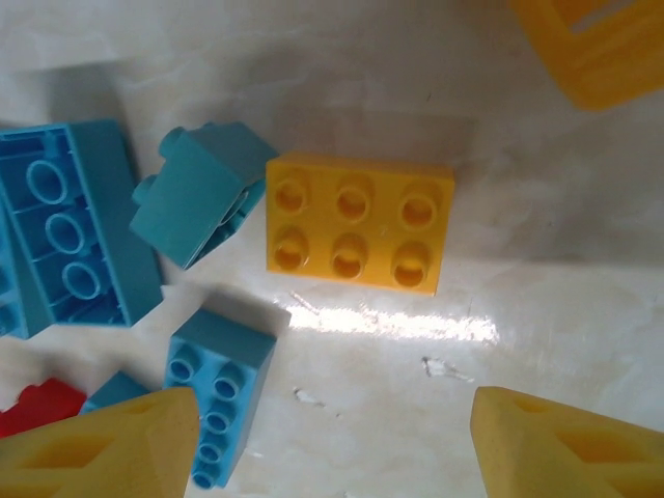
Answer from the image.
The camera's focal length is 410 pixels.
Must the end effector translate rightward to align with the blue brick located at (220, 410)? No
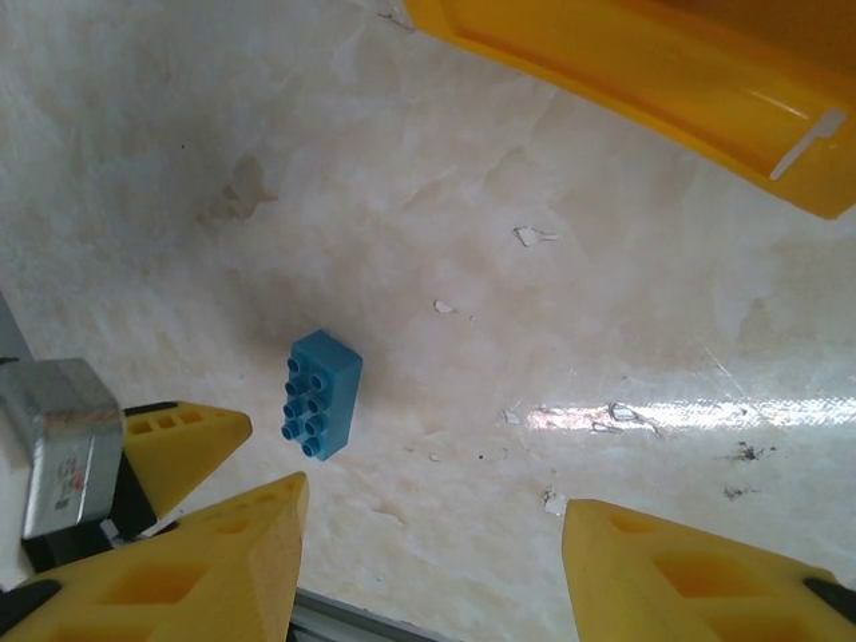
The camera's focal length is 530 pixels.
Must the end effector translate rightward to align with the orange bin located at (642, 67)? Yes
